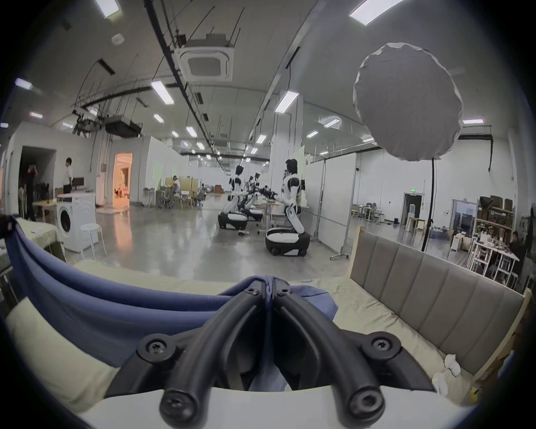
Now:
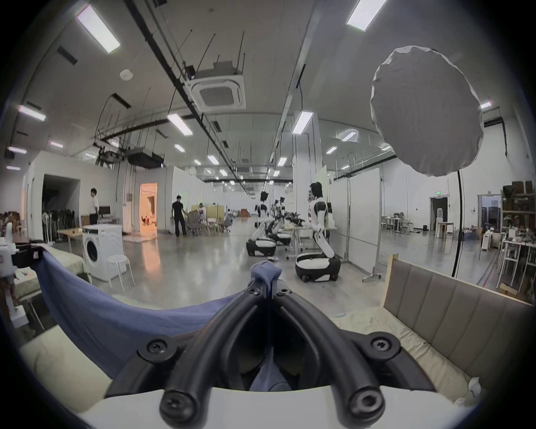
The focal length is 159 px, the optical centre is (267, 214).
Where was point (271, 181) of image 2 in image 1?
[248, 158]
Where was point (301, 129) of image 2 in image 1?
[285, 109]
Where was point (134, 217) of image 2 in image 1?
[107, 189]
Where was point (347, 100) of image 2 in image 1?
[336, 87]
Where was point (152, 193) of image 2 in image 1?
[126, 165]
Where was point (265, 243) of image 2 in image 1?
[237, 216]
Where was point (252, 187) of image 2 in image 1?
[228, 163]
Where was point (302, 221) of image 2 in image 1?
[275, 194]
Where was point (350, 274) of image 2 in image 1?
[318, 251]
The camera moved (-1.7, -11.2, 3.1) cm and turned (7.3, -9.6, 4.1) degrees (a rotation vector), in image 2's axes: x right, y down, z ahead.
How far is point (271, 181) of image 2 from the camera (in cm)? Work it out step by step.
In image 1: (248, 158)
Lens distortion: small
With the camera's turn undone = (248, 158) rotated by (-7.3, 9.6, -4.1) degrees = (272, 181)
Shift in x = 272 - 271 = 1 px, too small to triangulate
Depth by eye: about 834.6 cm
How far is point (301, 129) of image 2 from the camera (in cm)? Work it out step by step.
In image 1: (285, 109)
Lens distortion: too large to triangulate
Depth by eye: about 417.6 cm
